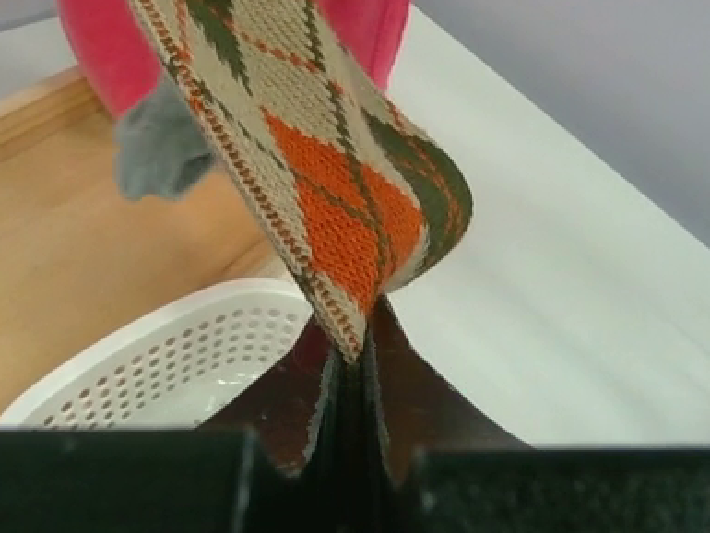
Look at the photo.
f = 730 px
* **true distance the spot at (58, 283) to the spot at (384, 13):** 296 mm.
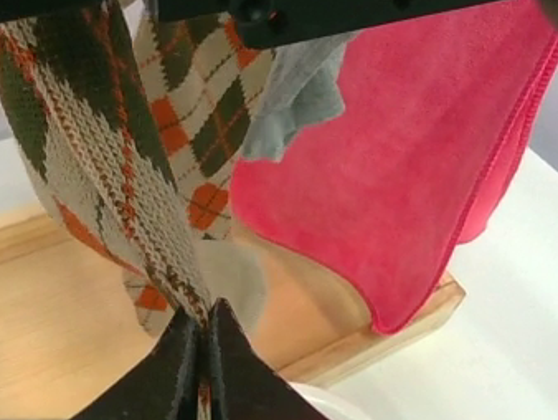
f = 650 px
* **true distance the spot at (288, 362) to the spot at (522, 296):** 249 mm.
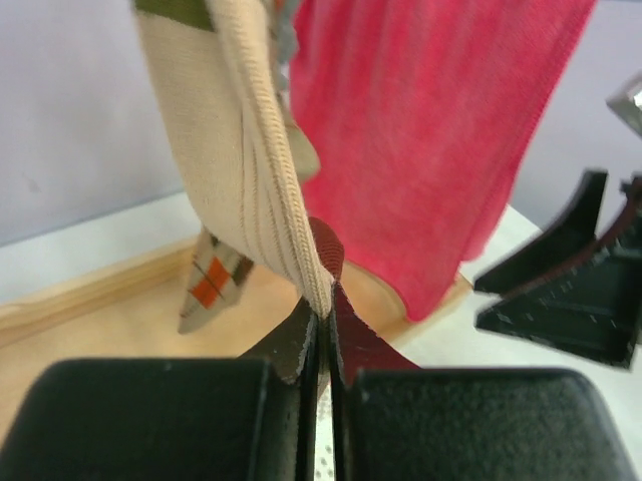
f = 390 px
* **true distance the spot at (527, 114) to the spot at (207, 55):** 293 mm.
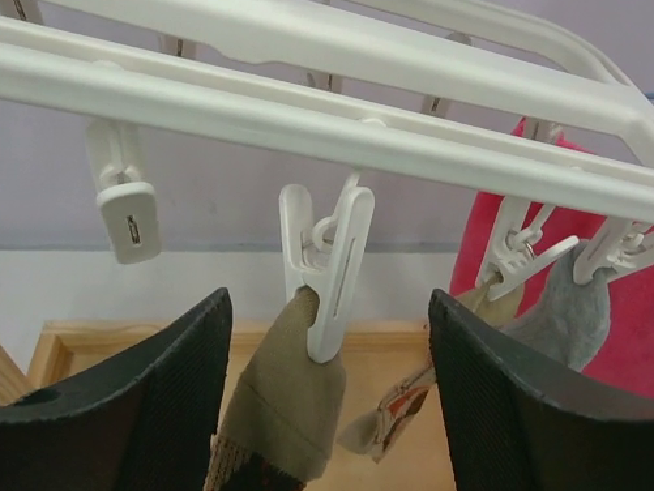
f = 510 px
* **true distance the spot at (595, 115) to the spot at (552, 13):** 359 mm.
